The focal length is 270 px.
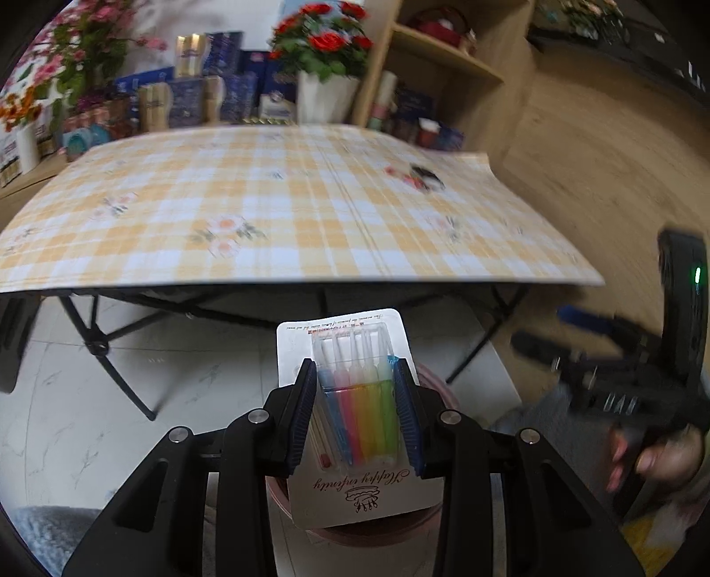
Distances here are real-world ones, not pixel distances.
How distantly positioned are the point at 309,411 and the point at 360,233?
0.214m

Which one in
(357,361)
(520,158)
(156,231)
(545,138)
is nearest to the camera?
(357,361)

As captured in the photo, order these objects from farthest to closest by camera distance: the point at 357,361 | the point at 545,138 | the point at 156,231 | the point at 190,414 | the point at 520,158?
the point at 520,158, the point at 545,138, the point at 190,414, the point at 156,231, the point at 357,361

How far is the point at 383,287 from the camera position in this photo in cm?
24.4

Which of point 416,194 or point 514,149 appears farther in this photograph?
point 514,149

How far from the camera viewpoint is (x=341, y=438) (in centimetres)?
10.8

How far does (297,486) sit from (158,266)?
7.66 inches

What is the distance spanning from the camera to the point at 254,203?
28.1 centimetres

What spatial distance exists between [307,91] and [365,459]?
776 millimetres

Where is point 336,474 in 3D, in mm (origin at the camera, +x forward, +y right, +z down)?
(99, -7, 77)

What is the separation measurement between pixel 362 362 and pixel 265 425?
71 millimetres

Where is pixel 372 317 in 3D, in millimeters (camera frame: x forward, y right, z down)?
(155, 11, 13)

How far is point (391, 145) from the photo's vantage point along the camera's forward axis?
631 millimetres

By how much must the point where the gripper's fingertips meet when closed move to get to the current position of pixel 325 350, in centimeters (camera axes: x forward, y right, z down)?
(0.9, -1.4, -0.6)

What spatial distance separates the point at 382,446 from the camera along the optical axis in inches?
4.20

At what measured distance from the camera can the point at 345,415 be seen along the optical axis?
114 millimetres

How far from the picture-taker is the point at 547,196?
0.645 m

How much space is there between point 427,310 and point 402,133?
0.615 m

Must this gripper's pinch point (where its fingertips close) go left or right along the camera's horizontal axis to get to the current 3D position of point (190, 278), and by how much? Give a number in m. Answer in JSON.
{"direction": "left", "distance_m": 0.126}

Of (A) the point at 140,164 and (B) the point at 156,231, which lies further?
(A) the point at 140,164

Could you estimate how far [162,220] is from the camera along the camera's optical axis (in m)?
0.227

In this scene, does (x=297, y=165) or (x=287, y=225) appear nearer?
(x=287, y=225)

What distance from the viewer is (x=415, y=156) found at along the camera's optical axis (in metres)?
0.602

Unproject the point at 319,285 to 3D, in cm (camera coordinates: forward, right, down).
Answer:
(22.1, -2.7, -0.8)

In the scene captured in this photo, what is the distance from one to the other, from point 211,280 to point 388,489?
18.2 cm

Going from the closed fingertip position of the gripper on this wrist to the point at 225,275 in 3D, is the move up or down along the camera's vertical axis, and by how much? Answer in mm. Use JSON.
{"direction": "up", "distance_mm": 50}

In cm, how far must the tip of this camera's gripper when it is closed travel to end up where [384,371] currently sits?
1.6
